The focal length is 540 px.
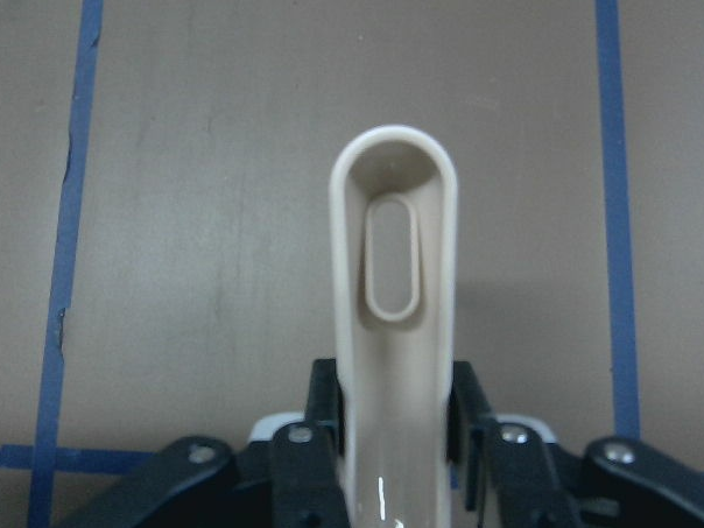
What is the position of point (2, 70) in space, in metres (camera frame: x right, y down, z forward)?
(-0.174, -0.097, 0.268)

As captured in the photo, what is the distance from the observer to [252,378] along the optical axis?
8.94 inches

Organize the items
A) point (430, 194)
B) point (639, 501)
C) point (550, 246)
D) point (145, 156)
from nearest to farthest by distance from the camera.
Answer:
point (639, 501) → point (430, 194) → point (550, 246) → point (145, 156)

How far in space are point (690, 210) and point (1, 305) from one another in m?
0.305

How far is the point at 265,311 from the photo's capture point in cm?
23.3

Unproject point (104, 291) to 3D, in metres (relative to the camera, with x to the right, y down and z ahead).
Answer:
(-0.111, 0.013, 0.241)

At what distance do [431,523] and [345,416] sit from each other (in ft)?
0.157

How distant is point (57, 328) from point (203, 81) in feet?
0.433

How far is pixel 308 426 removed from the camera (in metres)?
0.110

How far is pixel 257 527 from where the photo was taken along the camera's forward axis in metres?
0.107

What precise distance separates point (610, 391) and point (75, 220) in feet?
0.801

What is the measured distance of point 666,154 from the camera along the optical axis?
0.761 ft

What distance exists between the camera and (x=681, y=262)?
0.730ft

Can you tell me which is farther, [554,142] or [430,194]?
[554,142]

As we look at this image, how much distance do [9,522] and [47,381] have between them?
5.9cm

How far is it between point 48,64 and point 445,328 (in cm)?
24.3

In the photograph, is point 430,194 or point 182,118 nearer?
point 430,194

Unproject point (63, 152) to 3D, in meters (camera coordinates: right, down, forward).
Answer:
(-0.137, -0.053, 0.256)

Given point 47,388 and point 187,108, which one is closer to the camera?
point 47,388

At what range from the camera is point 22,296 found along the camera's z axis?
24.4cm

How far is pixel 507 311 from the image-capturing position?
22.4 cm

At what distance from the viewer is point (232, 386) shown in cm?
22.7

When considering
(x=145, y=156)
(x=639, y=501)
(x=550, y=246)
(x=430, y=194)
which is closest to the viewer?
(x=639, y=501)
